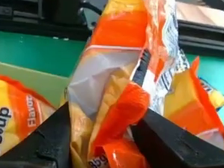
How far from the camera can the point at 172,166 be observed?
0.07 meters

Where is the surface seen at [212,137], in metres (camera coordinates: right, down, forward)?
(0.055, 0.029, 0.142)

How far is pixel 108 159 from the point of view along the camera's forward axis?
0.07 m

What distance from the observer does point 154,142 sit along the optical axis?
2.99 inches

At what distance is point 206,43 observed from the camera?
1.331ft

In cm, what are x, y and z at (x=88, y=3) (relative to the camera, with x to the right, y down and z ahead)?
(-3.2, -10.6, 31.5)

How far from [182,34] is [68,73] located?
0.22m

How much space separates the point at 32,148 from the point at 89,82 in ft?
0.11

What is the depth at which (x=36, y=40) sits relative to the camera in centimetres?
29.8

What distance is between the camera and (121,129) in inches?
3.21

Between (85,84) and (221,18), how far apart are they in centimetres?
53.7

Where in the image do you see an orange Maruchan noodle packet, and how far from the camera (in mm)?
[145,36], 94 mm

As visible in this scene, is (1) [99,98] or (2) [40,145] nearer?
(2) [40,145]

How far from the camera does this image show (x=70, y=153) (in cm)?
7.8

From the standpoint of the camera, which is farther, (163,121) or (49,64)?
(49,64)

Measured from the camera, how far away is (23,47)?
0.28m

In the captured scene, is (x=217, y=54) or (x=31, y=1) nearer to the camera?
(x=31, y=1)

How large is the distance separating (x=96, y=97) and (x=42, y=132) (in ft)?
0.08
